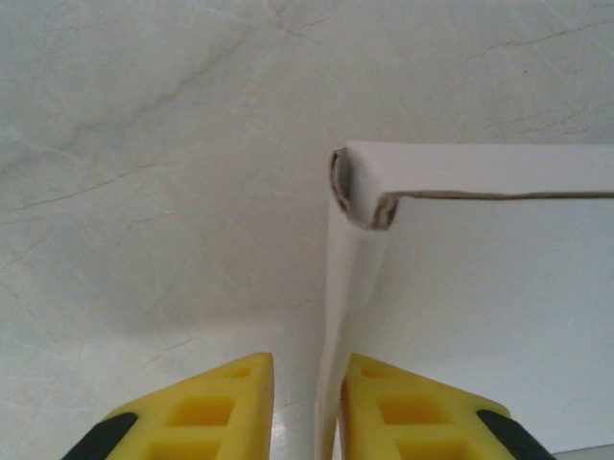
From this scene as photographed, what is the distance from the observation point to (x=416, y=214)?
0.121 meters

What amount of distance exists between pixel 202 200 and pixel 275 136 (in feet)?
0.102

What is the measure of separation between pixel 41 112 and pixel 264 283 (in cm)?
8.4

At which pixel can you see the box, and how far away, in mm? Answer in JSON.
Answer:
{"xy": [480, 287], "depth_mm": 129}

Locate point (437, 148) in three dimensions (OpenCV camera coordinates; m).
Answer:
(0.047, -0.029, 0.130)

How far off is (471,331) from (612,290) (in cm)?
6.1

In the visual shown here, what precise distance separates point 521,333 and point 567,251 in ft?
0.110

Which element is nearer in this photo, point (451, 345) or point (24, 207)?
point (24, 207)

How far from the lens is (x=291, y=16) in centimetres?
12.0

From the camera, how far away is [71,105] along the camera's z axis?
0.364ft

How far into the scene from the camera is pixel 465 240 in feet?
0.409

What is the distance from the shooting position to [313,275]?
0.127 m

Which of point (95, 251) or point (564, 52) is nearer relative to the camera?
point (95, 251)

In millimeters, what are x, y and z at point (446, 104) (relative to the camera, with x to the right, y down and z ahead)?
(51, -44, 131)

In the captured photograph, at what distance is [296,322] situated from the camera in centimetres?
12.7

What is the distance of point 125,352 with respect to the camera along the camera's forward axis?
118 mm

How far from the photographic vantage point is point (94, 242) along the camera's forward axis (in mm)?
115

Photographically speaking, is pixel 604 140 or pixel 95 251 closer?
pixel 95 251
